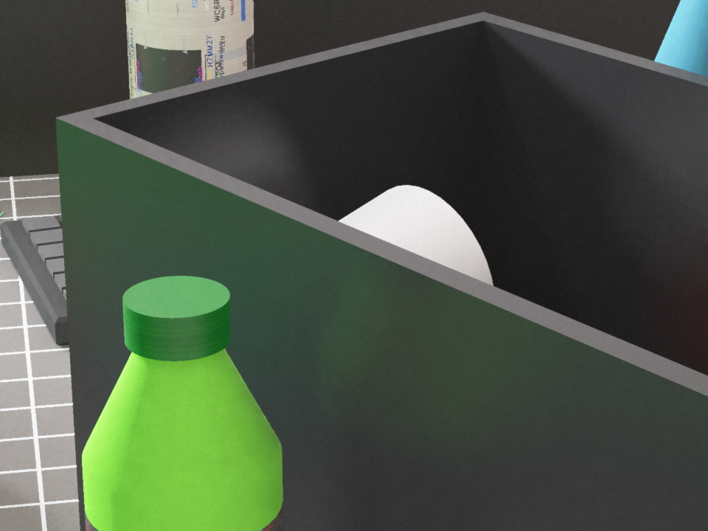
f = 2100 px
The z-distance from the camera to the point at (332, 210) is 79 cm.
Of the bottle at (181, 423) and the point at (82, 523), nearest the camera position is the bottle at (181, 423).
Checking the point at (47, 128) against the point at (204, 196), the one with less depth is the point at (204, 196).
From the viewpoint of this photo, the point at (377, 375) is 60 cm away.
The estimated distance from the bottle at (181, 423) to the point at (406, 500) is 7 cm.
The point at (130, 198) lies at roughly 68 cm from the camera.
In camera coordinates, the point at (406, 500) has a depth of 61 cm.
